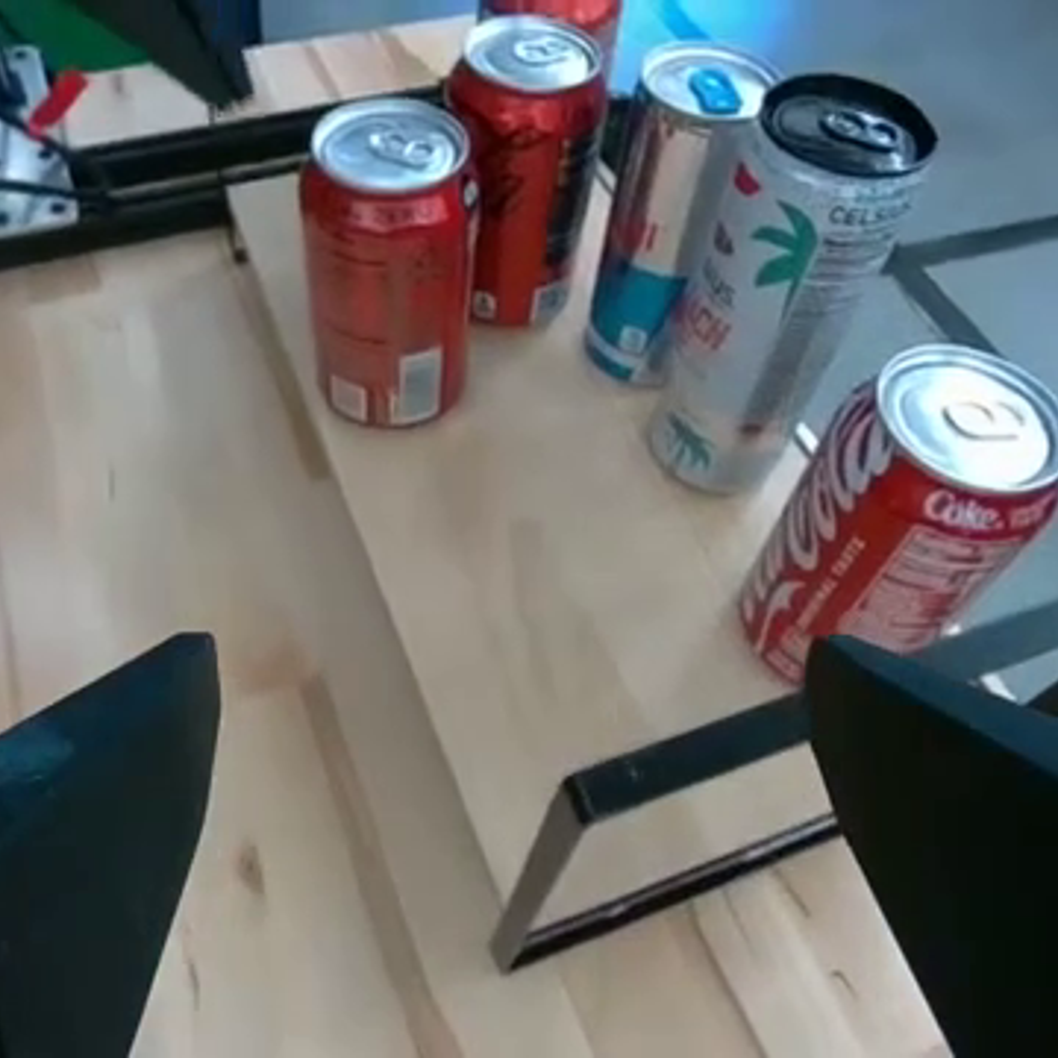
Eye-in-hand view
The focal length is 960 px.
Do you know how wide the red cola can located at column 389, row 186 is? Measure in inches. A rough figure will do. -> 2 inches
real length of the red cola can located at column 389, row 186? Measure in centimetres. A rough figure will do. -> 13 centimetres
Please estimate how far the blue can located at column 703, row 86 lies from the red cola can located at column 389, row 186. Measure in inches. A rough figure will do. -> 5 inches
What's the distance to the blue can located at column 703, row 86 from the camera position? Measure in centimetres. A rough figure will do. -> 34 centimetres
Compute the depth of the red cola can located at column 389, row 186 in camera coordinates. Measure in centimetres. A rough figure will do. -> 32 centimetres
